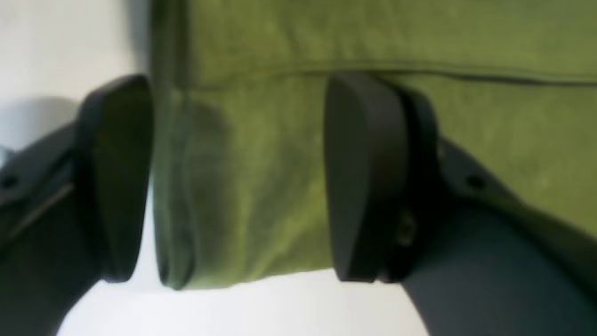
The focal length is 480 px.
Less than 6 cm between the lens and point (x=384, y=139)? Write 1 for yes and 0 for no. 0
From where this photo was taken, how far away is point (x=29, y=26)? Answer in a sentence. From the viewpoint of this photo, point (x=29, y=26) is 11.0 cm away.
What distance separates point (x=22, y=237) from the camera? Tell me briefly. In camera coordinates, point (x=22, y=237) has a depth of 6.8 cm.
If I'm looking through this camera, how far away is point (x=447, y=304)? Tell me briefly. Along the camera's viewing axis, point (x=447, y=304) is 8.5 cm out.
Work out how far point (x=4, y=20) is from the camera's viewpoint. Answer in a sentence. In this image, the depth of point (x=4, y=20) is roughly 10.7 cm.
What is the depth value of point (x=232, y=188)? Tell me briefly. The image puts point (x=232, y=188) at a depth of 12.4 cm.
